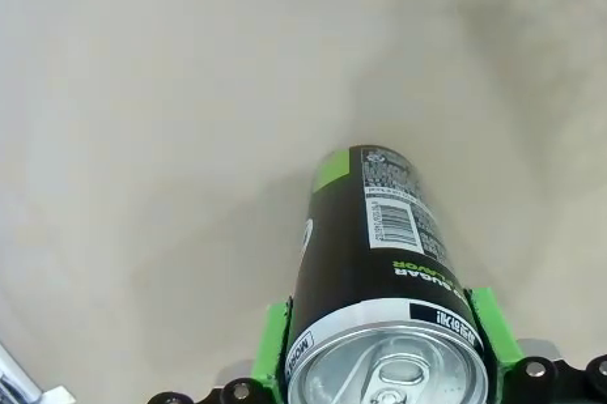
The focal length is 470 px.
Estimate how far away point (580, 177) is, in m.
0.244
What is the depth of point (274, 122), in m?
0.232
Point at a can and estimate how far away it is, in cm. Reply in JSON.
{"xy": [385, 370], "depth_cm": 11.5}
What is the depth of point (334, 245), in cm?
15.0
